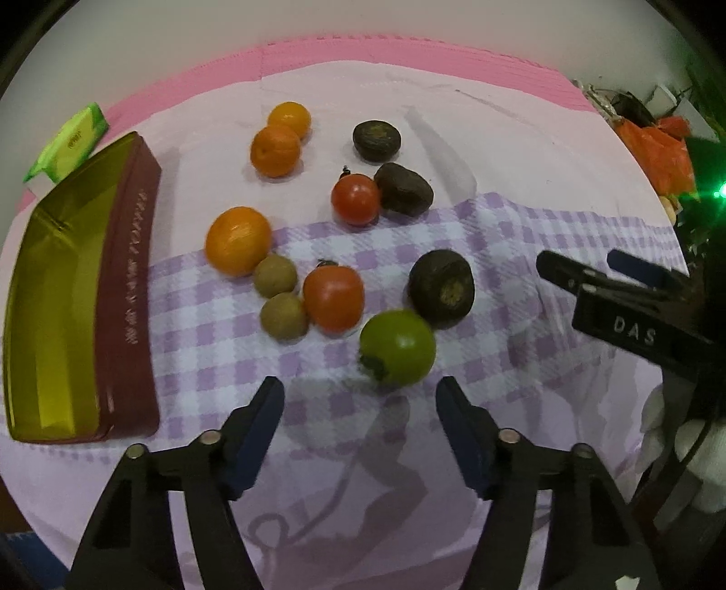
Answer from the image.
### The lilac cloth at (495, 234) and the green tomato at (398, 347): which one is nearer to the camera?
Pretty sure it's the green tomato.

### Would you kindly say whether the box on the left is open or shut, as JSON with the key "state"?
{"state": "open"}

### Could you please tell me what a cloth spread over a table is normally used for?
It is normally used to cover and protect a table.

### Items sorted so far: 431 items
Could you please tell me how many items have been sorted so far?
431 items

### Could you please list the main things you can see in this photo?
Assorted fruit, tomatoes, checked cloth, box, gripper

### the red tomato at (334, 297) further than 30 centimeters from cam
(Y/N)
N

